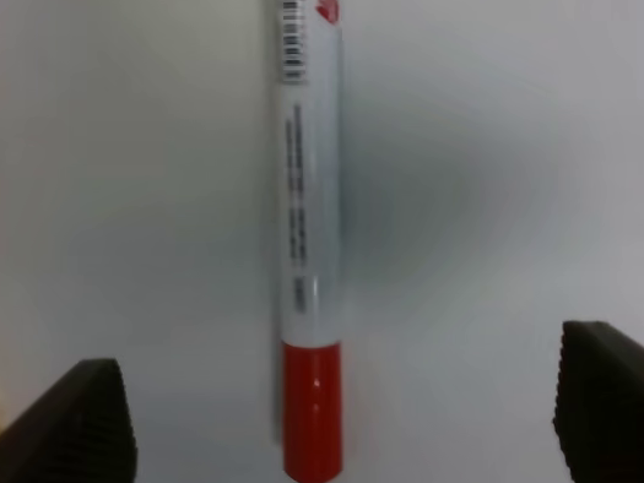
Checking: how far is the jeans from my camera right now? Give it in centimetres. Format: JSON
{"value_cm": null}
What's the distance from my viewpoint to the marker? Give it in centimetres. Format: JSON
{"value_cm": 17.5}
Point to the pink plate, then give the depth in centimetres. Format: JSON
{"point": null, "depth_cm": null}
